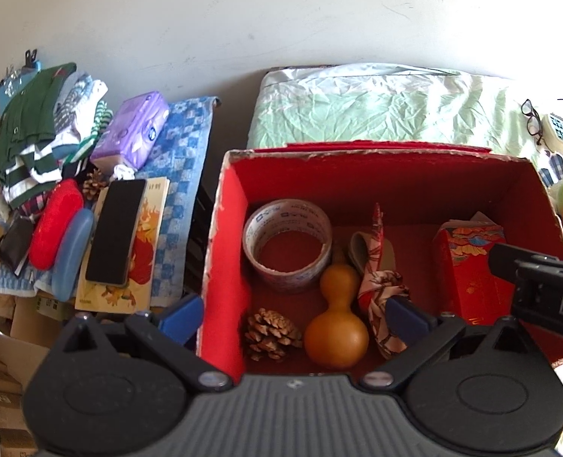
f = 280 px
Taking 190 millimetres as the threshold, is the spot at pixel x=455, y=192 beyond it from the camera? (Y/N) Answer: Y
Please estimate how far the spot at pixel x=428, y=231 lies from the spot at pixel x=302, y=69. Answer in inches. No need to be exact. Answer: 16 inches
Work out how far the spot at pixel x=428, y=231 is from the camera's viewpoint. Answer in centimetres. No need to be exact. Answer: 30 centimetres
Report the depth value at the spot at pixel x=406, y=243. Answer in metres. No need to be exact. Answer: 0.30 metres
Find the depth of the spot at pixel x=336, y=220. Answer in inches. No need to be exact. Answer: 12 inches
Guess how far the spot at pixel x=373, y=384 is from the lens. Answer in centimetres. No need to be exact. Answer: 6 centimetres
